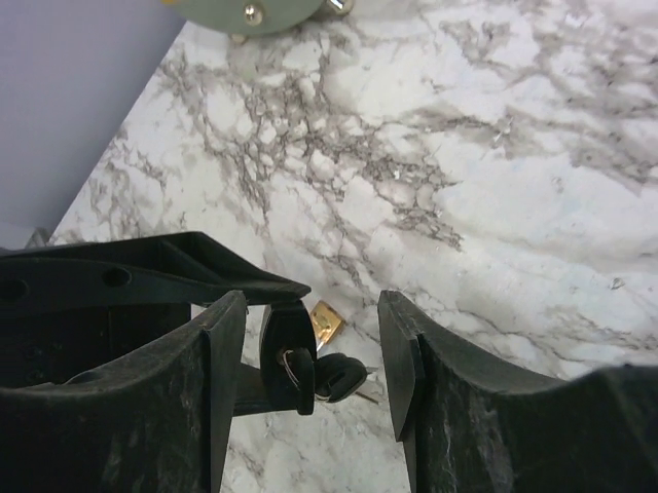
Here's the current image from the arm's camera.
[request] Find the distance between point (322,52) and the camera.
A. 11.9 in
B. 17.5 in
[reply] B. 17.5 in
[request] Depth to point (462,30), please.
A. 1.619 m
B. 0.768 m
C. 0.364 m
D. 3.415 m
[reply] C. 0.364 m
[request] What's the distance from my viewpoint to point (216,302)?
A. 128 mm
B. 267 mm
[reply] A. 128 mm
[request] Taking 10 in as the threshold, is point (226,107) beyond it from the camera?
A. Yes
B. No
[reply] A. Yes
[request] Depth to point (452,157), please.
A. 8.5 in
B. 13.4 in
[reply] B. 13.4 in
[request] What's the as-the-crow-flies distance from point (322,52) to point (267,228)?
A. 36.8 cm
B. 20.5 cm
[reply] B. 20.5 cm
